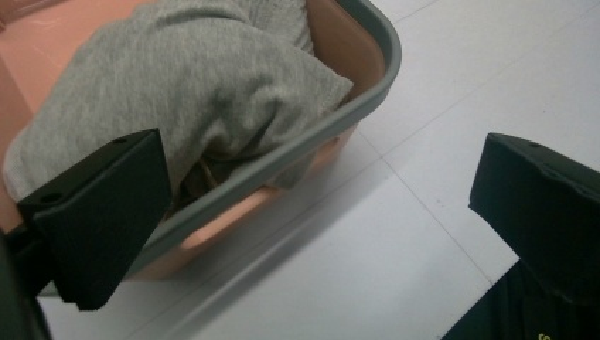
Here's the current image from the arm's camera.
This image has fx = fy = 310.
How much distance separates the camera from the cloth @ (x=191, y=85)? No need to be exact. Roughly 12 cm.
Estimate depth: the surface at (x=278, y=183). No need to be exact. Roughly 14 cm.
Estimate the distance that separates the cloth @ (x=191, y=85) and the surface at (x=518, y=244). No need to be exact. Roughly 12 cm.
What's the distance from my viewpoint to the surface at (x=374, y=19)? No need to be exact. Roughly 15 cm.
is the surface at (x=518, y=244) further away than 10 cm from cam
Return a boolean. False
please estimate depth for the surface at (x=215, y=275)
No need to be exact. Roughly 18 cm.
